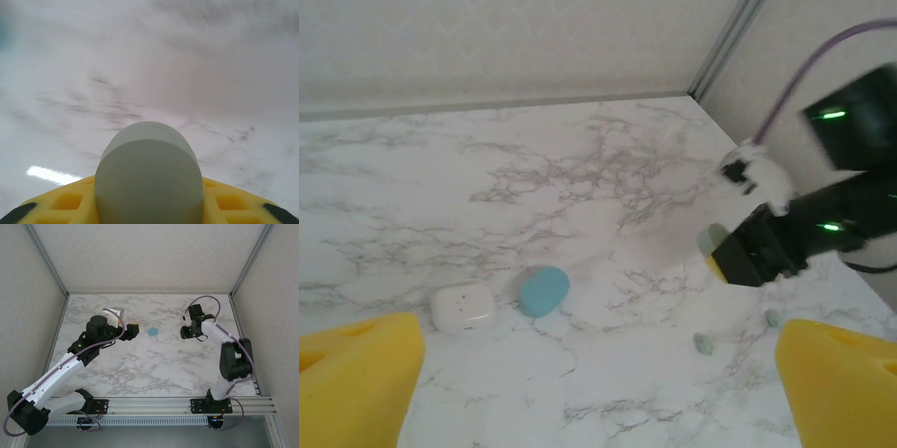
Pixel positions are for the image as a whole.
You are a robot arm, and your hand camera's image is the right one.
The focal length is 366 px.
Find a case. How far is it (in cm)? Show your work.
Position in the image: (544, 292)
Opposite edges: (523, 312), (562, 271)
Size in pixels = √((562 − 523)² + (312 − 271)²) = 57 px
Physical size ≈ 6.1 cm
Depth = focal length × physical size / size in pixels = 366 × 6.1 / 57 = 39.2 cm
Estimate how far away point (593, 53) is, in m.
0.637
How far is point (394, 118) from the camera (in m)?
0.496
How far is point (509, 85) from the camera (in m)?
0.603
